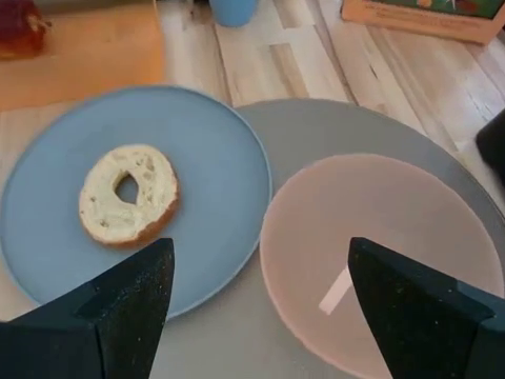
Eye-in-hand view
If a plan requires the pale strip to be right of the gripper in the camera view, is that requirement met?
yes

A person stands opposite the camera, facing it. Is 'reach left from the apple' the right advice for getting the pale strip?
yes

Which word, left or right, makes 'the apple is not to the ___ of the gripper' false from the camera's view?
left

